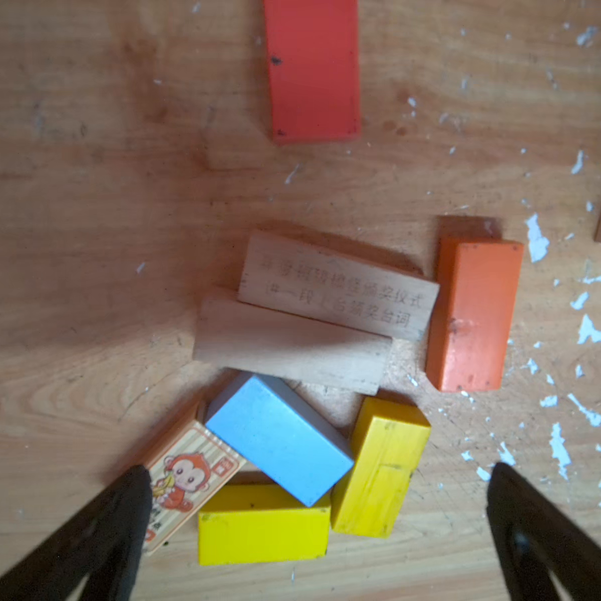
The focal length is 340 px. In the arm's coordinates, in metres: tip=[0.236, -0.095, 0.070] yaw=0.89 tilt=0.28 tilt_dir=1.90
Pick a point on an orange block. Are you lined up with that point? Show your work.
Orange block: at (474, 311)
Going straight down, the gripper lands at: (299, 380)
Gap right in the picture ≈ 0.069 m
Gap up in the picture ≈ 0.032 m
Picture right, in the arm's axes = (cos(yaw), sin(yaw)) = (cos(0.89), sin(0.89)) = (0.629, 0.777)
Picture up, in the arm's axes = (-sin(yaw), cos(yaw)) = (-0.777, 0.629)
Move = gap right × picture right + gap up × picture up = 0.069 × (0.629, 0.777) + 0.032 × (-0.777, 0.629) = (0.019, 0.074) m
Target = tip + move = (0.236, -0.095) + (0.019, 0.074) = (0.255, -0.021) m
Length of the move = √(0.019² + 0.074²) = 0.076 m
Lined up (within 0.02 m)? 0.076 ≥ 0.02, so no
